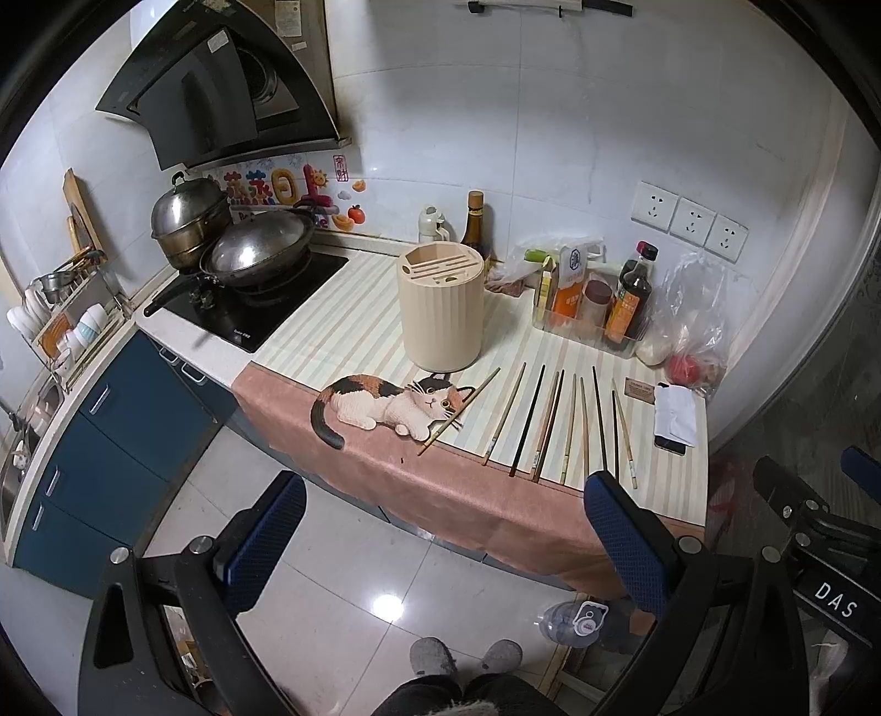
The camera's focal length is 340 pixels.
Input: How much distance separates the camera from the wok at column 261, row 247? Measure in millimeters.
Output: about 702 mm
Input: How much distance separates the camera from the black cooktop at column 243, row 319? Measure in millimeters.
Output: about 754 mm
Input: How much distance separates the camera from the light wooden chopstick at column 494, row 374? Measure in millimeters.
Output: about 632 mm
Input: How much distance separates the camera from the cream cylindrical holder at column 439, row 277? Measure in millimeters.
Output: about 505 mm
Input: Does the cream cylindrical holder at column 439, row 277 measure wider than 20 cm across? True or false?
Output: false
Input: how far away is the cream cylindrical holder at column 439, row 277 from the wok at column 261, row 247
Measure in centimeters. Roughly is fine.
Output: about 51 cm
